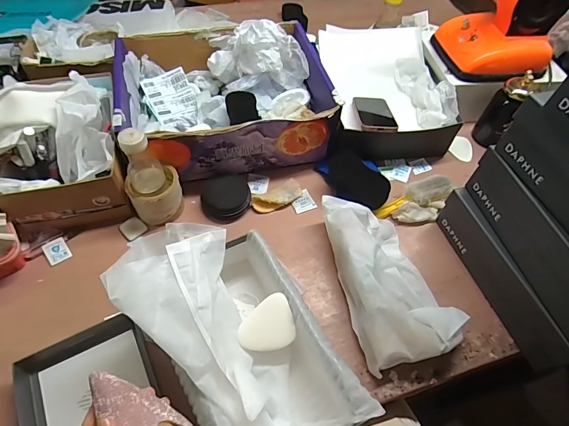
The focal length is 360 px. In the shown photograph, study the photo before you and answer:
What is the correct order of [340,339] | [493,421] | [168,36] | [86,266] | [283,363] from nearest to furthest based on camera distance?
[283,363] < [340,339] < [86,266] < [168,36] < [493,421]

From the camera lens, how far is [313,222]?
26.93 inches

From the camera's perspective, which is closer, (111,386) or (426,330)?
(111,386)

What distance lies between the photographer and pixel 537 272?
1.671 feet

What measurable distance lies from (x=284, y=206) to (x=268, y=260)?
0.620 ft

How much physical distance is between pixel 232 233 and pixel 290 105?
0.300m

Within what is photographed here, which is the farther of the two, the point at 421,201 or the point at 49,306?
the point at 421,201

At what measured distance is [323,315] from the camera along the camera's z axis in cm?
59.1

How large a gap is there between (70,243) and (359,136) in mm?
564

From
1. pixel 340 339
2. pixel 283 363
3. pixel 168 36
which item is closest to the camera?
pixel 283 363

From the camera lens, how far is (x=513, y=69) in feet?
2.408

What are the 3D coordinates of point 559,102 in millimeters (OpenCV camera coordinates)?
(328, -133, 433)

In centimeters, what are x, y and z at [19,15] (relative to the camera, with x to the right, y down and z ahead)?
(-74.3, -55.6, 101.9)

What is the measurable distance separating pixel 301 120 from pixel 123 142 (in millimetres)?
304

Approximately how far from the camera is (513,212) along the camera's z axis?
1.741 feet

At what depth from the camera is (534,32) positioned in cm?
74.2

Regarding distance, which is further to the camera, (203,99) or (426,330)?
(203,99)

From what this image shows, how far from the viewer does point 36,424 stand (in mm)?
475

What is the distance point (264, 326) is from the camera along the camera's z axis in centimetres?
49.9

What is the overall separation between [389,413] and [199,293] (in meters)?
0.354

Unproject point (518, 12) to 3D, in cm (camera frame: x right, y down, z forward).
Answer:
(45.8, -39.4, 71.1)

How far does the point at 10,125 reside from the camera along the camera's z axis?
1.929 feet

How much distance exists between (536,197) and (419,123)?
329 mm
